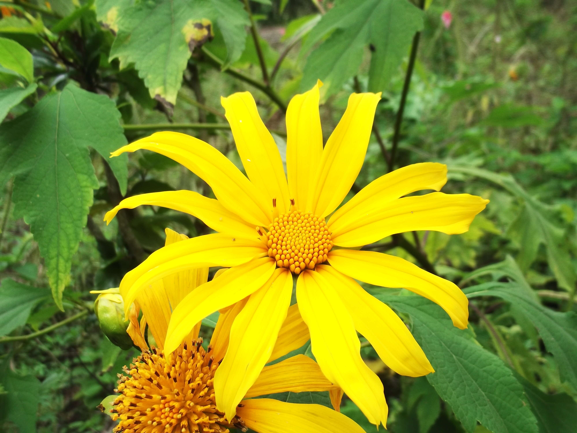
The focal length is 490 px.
Would the large yellow flower at column 301, row 245 make it through a 20cm-wide passage?
=> Yes
What's the camera depth reading for the yellow petal at column 210, row 173 in centimeters? Reply in plain English.
=> Depth: 16.8cm.
Next: overall length of the green flower bud. Give it in centimeters. Reply in plain English.
=> I'd guess 2.2cm.
Could you estimate how far the green flower bud is from the camera in centimeters? Reply in plain English.
=> Estimated at 16.9cm.
Q: distance between the yellow petal at column 210, row 173 and the large yellow flower at column 301, row 245 in centimeters? Reply in plain English.
=> Close to 4.0cm.
